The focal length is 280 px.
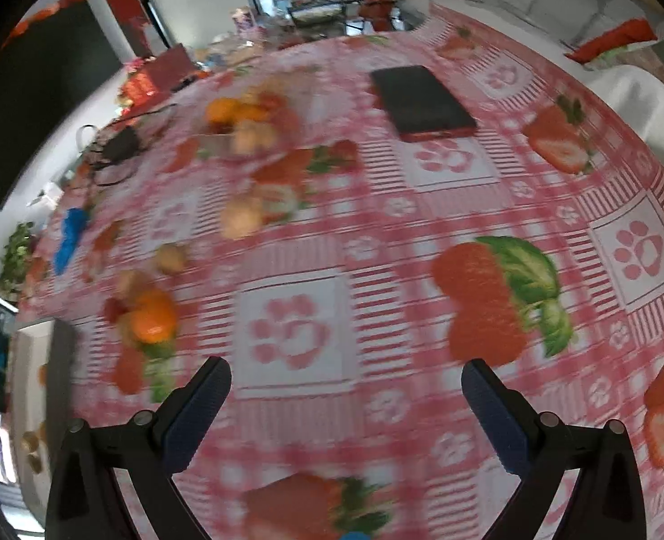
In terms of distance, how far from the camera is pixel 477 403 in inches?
3.23

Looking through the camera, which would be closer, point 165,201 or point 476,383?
point 476,383

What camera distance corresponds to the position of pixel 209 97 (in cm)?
38.0

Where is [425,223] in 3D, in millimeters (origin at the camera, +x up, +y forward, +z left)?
(30, 169, -59)

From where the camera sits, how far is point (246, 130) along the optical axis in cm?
20.3

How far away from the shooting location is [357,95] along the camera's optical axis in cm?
26.5

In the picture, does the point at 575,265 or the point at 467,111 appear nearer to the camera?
the point at 575,265

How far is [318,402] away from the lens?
131 millimetres

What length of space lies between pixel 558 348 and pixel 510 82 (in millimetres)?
283

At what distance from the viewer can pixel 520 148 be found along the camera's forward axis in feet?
0.599

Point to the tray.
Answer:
(31, 377)

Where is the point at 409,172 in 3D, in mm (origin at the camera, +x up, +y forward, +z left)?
(73, 193, -57)

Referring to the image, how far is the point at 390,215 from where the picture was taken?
0.582ft

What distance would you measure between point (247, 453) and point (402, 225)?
16.4 centimetres

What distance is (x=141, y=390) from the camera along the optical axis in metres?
0.155

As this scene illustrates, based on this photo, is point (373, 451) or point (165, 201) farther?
point (165, 201)

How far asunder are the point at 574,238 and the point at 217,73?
642mm

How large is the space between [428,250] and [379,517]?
153 mm
